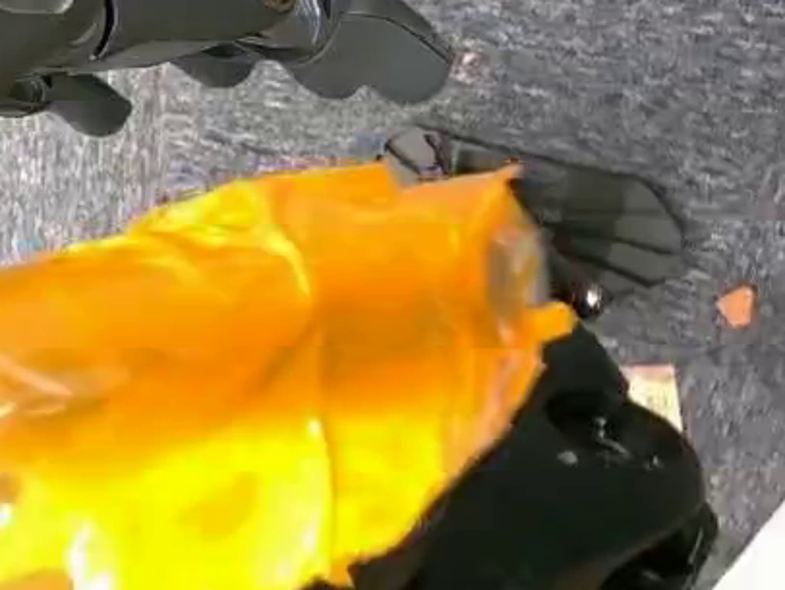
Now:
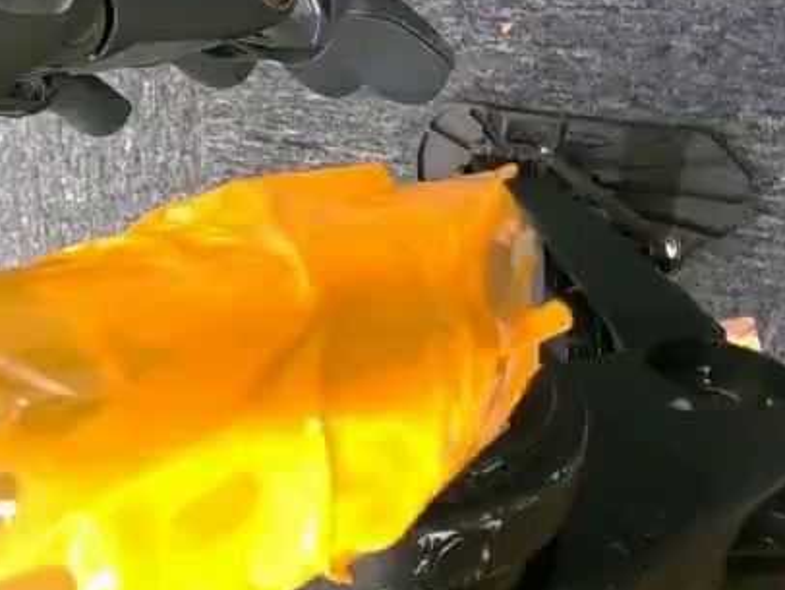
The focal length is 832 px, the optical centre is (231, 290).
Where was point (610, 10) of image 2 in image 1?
[568, 53]
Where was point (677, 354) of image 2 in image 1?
[575, 404]
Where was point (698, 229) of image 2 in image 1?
[631, 276]
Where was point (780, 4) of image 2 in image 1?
[727, 67]
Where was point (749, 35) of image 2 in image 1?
[696, 94]
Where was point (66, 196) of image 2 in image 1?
[20, 174]
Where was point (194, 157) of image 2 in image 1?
[152, 154]
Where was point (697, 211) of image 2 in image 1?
[630, 259]
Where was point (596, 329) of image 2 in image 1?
hidden
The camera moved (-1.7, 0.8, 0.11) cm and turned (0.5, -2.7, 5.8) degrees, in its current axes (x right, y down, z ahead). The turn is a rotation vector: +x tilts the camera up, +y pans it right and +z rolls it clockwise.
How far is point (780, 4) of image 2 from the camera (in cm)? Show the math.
Same point in image 1: (727, 67)
Lens distortion: too large to triangulate
Depth: about 53.3 cm
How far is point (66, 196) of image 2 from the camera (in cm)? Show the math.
Same point in image 1: (20, 174)
Lens distortion: small
With the camera's turn undone = (20, 174) rotated by (-0.5, 2.7, -5.8) degrees = (51, 202)
Shift in x = 51 - 66 = -15 px
Pixels from centre = 51 - 231 = -180 px
Depth = (focal length * move right - pixels from centre * move ahead) / shift = (832 * (-1.7) - (-180) * 0.11) / (-15) = (-1414.4 - (-19.8)) / (-15) = -1394.6 / (-15) = 93.0 cm
